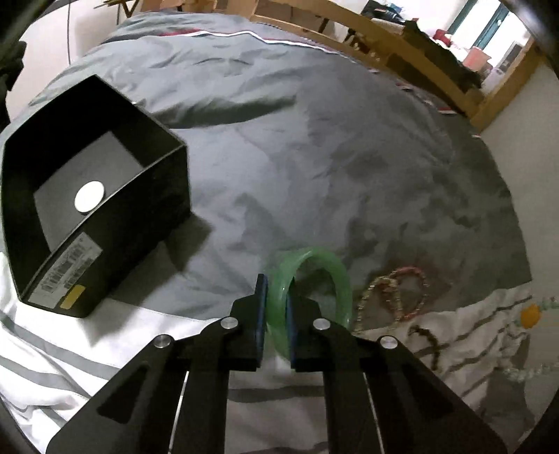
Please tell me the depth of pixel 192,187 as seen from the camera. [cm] I'd estimate 15.1 cm.
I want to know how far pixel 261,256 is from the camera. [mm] Maybe 146 mm.
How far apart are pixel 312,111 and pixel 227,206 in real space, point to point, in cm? They're about 16.1 cm apart.
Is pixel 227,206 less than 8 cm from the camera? No
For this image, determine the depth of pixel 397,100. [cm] Somewhere near 33.0 cm.
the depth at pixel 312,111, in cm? Approximately 22.2 cm.
